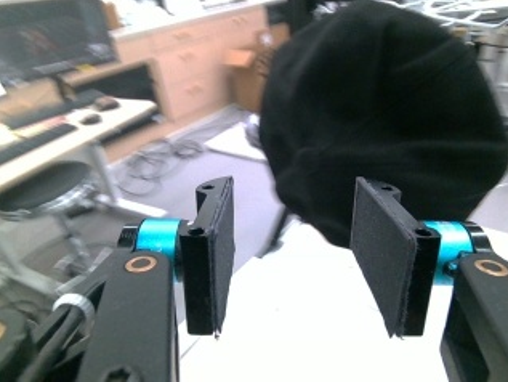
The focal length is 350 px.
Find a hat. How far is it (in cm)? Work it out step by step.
Position in the image: (388, 117)
Opposite edges: (266, 155), (490, 85)
Apparent span = sqrt((490 - 266)**2 + (155 - 85)**2) = 235 px
Real span ~ 18.5 cm
Depth = focal length * real span / apparent span = 350 * 18.5 / 235 = 27.6 cm
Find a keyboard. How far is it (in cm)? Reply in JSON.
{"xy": [20, 150], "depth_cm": 122.1}
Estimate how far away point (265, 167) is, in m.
2.22
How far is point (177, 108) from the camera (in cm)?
285.8
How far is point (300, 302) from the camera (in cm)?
55.0
